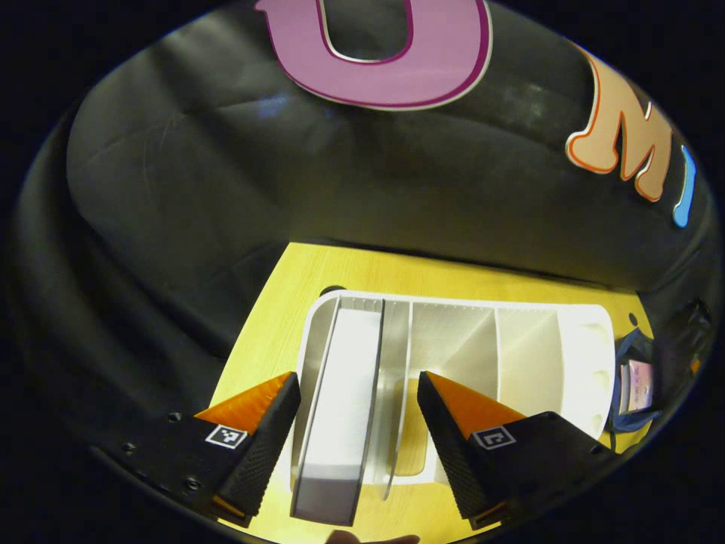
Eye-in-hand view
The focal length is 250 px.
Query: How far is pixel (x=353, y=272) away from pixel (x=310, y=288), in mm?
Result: 89
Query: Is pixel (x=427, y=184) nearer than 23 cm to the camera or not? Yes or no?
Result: No
